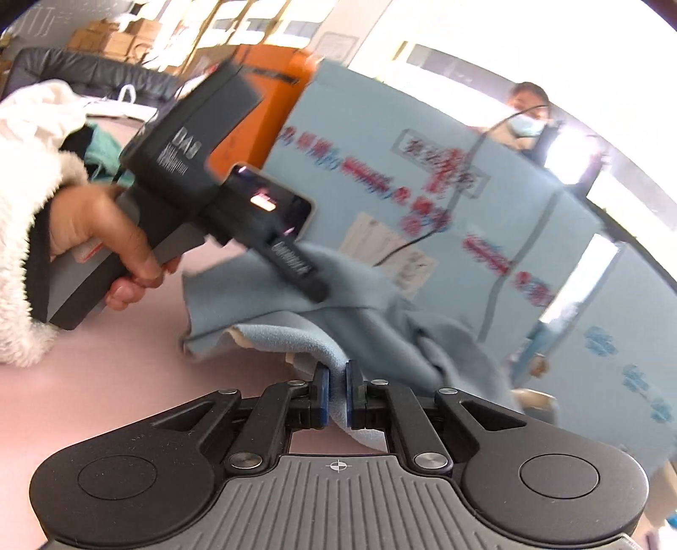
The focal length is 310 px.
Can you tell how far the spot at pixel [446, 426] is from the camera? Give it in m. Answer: The spot at pixel [446, 426] lies at roughly 0.077 meters from the camera.
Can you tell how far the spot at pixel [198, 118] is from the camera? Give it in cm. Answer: Looking through the camera, the spot at pixel [198, 118] is about 12.1 centimeters away.
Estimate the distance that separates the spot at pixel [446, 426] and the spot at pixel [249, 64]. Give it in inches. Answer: Straight-line distance, the spot at pixel [446, 426] to the spot at pixel [249, 64]: 25.2 inches.
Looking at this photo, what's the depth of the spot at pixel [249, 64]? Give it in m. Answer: Looking through the camera, the spot at pixel [249, 64] is about 0.466 meters away.
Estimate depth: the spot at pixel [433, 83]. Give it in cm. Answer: The camera sees the spot at pixel [433, 83] at a depth of 226.7 centimeters.
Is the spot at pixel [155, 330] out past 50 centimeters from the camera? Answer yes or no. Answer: No.
